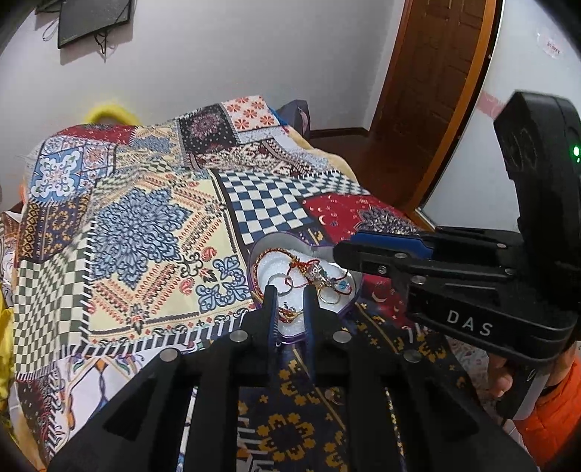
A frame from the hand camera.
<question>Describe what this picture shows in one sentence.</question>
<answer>A black gripper reaches over a bed with a colourful patchwork cover, where an open box of jewelry is sitting.</answer>
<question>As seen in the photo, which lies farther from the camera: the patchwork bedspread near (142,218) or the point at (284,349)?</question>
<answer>patchwork bedspread near (142,218)</answer>
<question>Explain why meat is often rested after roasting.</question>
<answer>Resting lets the juices settle back through the meat, so less runs out when it is carved.</answer>
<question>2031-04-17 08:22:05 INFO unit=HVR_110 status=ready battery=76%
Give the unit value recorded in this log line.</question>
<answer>HVR_110</answer>
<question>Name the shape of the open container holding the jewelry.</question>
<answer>Heart-shaped</answer>
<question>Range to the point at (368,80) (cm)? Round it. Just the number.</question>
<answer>156</answer>
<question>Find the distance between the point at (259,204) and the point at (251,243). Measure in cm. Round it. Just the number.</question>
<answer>6</answer>
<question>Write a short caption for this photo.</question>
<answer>A gripper hovers over a box of trinkets on a patchwork bed.</answer>
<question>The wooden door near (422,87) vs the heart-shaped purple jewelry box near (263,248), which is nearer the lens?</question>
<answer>heart-shaped purple jewelry box</answer>
